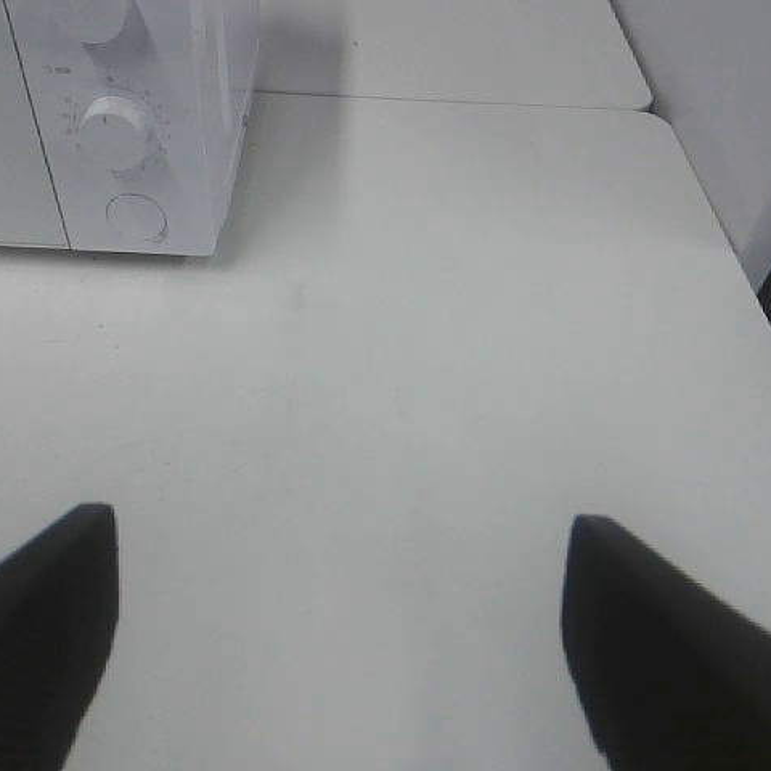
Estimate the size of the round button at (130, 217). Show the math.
True span ~ 3.4 cm
Edges: (108, 217), (166, 217)
Apparent span = 166 - 108 = 58 px
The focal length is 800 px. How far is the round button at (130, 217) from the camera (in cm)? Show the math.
Distance = focal length * true span / apparent span = 800 * 3.4 / 58 = 46.9 cm
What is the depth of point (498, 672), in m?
0.348
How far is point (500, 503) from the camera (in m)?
0.404
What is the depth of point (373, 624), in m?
0.361
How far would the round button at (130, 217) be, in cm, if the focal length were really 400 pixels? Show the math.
Distance = focal length * true span / apparent span = 400 * 3.4 / 58 = 23.4 cm
